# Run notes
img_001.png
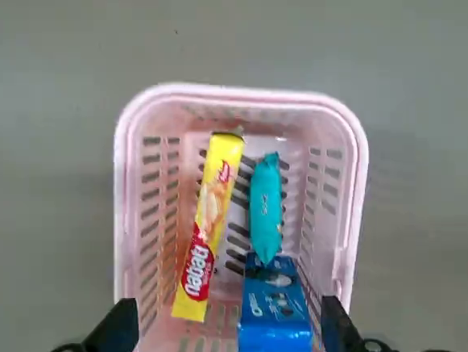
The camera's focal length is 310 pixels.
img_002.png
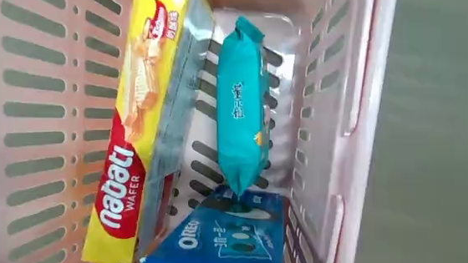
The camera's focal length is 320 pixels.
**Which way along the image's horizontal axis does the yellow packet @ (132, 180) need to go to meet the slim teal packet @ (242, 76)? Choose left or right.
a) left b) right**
b)

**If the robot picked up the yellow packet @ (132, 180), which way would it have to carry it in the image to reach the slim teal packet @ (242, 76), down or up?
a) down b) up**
b)

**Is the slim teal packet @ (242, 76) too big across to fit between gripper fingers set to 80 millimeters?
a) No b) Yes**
a)

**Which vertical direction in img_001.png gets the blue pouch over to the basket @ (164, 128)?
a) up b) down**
a)

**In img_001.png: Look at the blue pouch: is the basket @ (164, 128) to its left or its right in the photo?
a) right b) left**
b)

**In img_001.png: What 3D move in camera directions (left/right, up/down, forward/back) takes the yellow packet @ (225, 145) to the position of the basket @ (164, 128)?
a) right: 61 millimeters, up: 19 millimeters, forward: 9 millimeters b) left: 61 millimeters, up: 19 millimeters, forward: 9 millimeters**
b)

